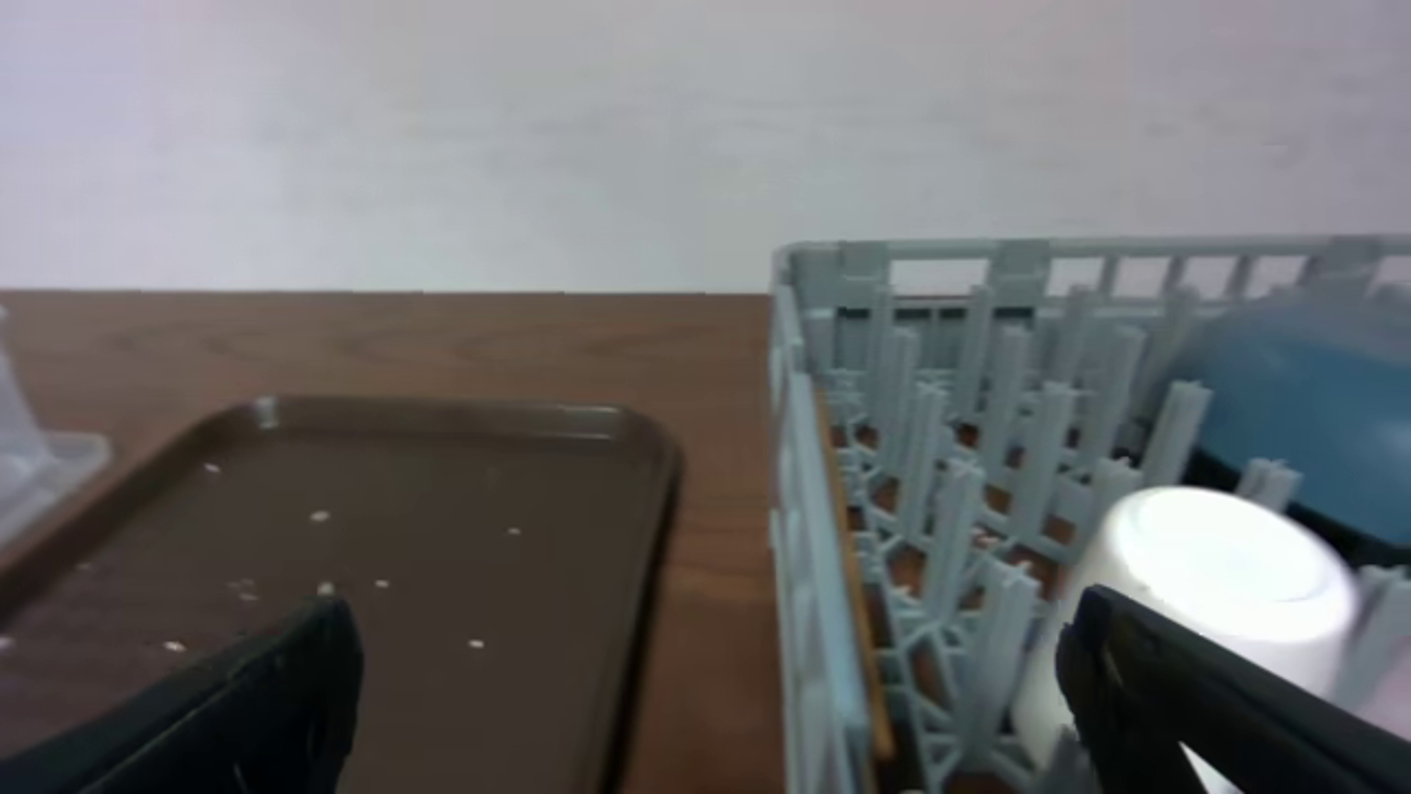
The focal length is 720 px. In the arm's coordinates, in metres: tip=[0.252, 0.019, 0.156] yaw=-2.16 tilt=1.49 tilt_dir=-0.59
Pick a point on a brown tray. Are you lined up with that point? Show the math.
Brown tray: at (492, 499)
Spot straight below the gripper: below the image
Error right in the image ~ -0.121 m
Error up in the image ~ 0.241 m
Image right, in the arm's axes = (cos(yaw), sin(yaw)) = (cos(-2.16), sin(-2.16)) = (-0.556, -0.831)
Image up, in the arm's axes = (-sin(yaw), cos(yaw)) = (0.831, -0.556)
Move = error right * image right + error up * image up = -0.121 * (-0.556, -0.831) + 0.241 * (0.831, -0.556) = (0.268, -0.033) m
Target = tip + move = (0.252, 0.019) + (0.268, -0.033) = (0.520, -0.014) m
Length of the move = sqrt(0.268**2 + (-0.033)**2) = 0.270 m
Lined up (within 0.02 m)? 0.270 >= 0.02, so no
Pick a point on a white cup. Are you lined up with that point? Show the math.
White cup: at (1198, 552)
Spot straight below the gripper: below the image
Error right in the image ~ 0.131 m
Error up in the image ~ 0.081 m
Image right, in the arm's axes = (cos(yaw), sin(yaw)) = (cos(-2.16), sin(-2.16)) = (-0.556, -0.831)
Image up, in the arm's axes = (-sin(yaw), cos(yaw)) = (0.831, -0.556)
Move = error right * image right + error up * image up = 0.131 * (-0.556, -0.831) + 0.081 * (0.831, -0.556) = (-0.006, -0.154) m
Target = tip + move = (0.252, 0.019) + (-0.006, -0.154) = (0.246, -0.135) m
Length of the move = sqrt((-0.006)**2 + (-0.154)**2) = 0.154 m
Lined up (within 0.02 m)? 0.154 >= 0.02, so no
